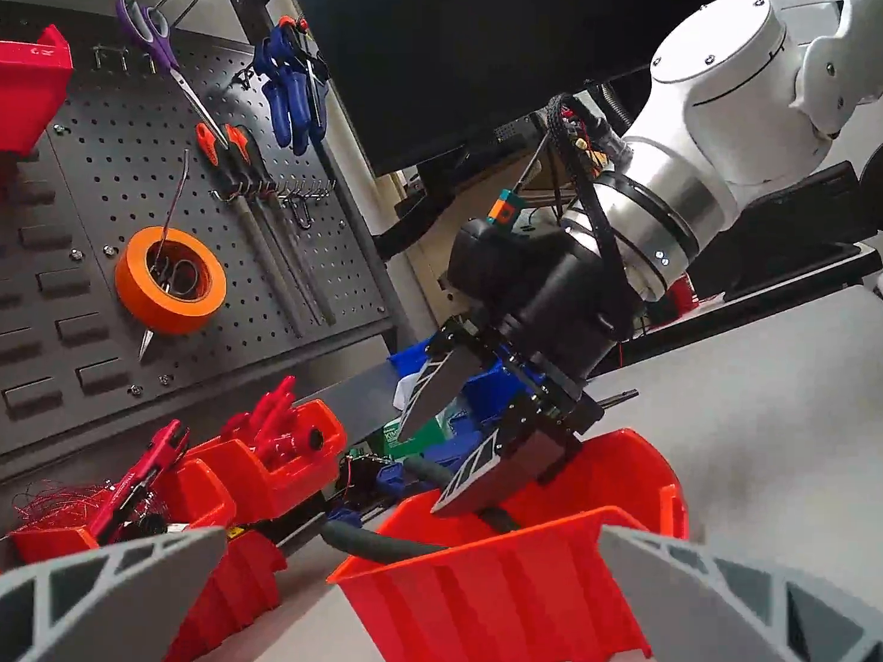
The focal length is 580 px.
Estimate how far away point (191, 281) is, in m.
0.636
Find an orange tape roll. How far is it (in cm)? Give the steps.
Location: (173, 312)
Edges: (127, 244), (210, 317)
Size in pixels = sqrt((210 - 127)^2 + (317 - 244)^2) = 111 px
Actual size: about 11.3 cm
Distance from the camera = focal length * actual size / size in pixels = 580 * 11.3 / 111 = 59.0 cm
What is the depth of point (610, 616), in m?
0.238
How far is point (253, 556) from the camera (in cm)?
50.1
